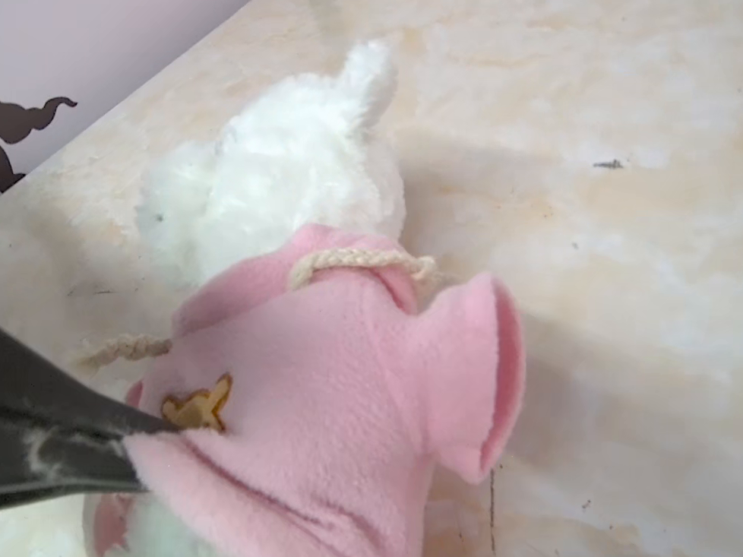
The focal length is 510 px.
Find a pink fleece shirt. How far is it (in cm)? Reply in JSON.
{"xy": [373, 392], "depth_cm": 12.8}
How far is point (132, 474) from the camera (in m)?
0.126
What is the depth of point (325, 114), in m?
0.208
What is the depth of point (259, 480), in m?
0.119
